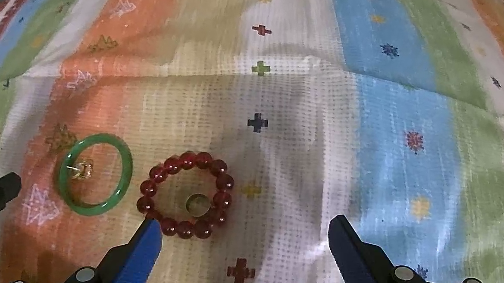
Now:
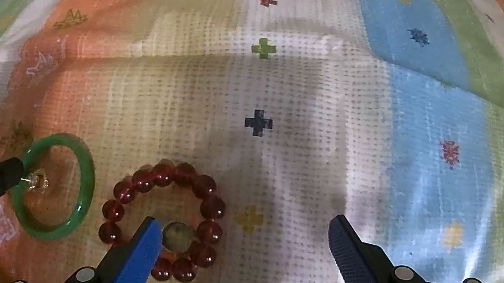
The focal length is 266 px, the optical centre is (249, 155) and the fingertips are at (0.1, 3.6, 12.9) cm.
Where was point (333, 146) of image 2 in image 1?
[313, 137]
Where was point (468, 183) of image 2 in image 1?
[433, 166]
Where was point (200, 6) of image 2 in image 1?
[212, 36]
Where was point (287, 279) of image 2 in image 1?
[280, 232]
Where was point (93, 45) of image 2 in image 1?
[127, 66]
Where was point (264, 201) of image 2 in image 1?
[261, 176]
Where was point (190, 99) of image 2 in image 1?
[207, 107]
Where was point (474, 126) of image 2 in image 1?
[438, 120]
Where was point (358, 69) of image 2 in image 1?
[332, 80]
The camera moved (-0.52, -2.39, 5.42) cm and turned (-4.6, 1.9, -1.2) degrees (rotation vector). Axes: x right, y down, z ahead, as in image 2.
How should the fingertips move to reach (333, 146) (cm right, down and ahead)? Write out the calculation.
Match in image 1: (313, 137)
Lens distortion: small
Corrected for the turn = (313, 137) rotated by (4.6, -1.9, 1.2) degrees = (305, 117)
Parallax in y = 117 - 146 = -29 px
Pixels from centre = 117 - 155 = -38 px
Depth = (focal length · move down - pixels from centre · move ahead) / parallax = (266 · (-2.39) - (-38) · 5.42) / (-29) = (-635.74 - (-205.96)) / (-29) = -429.78 / (-29) = 14.8 cm
Right of the camera = (x - centre x) · depth / focal length = (333 - 249) · 14.8 / 266 = 4.7 cm
Down from the camera = (y - centre y) · depth / focal length = (146 - 155) · 14.8 / 266 = -0.5 cm
From the fingertips = (right, down, depth) - fingertips = (4.7, -0.5, 14.8) - (0.1, 3.6, 12.9) = (4.6, -4.1, 1.9) cm
Between the fingers? no
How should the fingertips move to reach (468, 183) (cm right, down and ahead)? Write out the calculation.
Match in image 1: (433, 166)
Lens distortion: too large to triangulate
Depth by eye ≈ 14.5 cm
Right of the camera ≈ 16.1 cm
Down from the camera ≈ 2.1 cm
From the fingertips = (right, down, depth) - fingertips = (16.1, 2.1, 14.5) - (0.1, 3.6, 12.9) = (16.0, -1.5, 1.6) cm
Between the fingers? no
